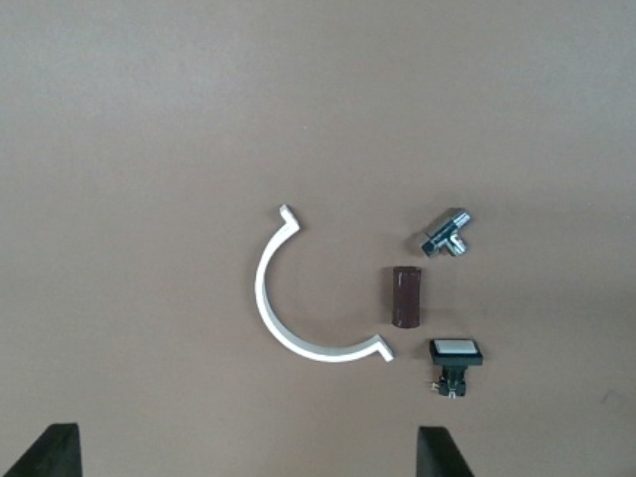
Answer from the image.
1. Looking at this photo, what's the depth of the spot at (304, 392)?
25.5 inches
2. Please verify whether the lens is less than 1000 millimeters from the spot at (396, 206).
yes
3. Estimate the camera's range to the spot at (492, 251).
24.1 inches
